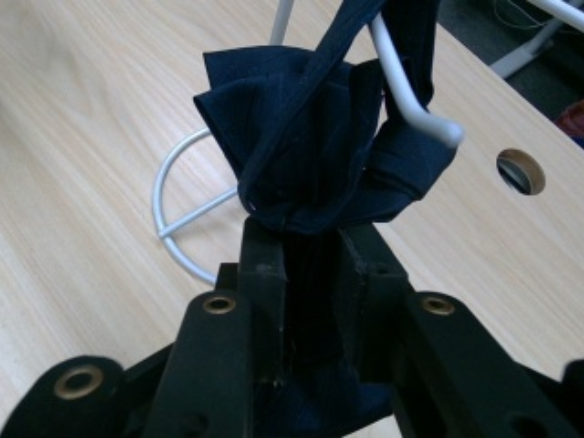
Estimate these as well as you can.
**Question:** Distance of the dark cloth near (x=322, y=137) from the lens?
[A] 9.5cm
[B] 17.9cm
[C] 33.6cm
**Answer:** A

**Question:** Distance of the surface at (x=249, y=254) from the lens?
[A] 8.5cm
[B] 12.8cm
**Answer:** A

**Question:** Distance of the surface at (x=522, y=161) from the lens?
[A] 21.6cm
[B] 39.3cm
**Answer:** B

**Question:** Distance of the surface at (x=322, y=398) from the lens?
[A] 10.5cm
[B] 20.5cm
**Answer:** A

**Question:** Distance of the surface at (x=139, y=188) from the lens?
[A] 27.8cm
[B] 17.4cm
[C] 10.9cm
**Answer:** A

